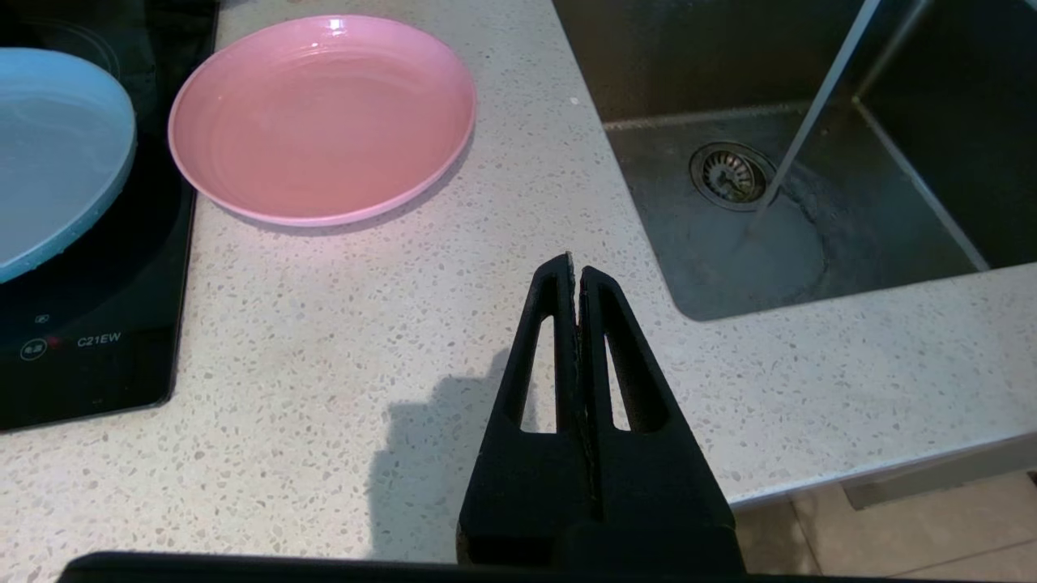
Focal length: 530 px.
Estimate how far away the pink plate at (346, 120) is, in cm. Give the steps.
Actual size ~ 19.2 cm
Edge pixels: (167, 127), (476, 115)
Size in pixels = sqrt((476 - 167)**2 + (127 - 115)**2) = 309 px
Depth = focal length * actual size / size in pixels = 530 * 19.2 / 309 = 32.9 cm
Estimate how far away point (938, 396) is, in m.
0.289
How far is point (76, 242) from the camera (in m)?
0.303
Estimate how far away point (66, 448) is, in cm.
25.1
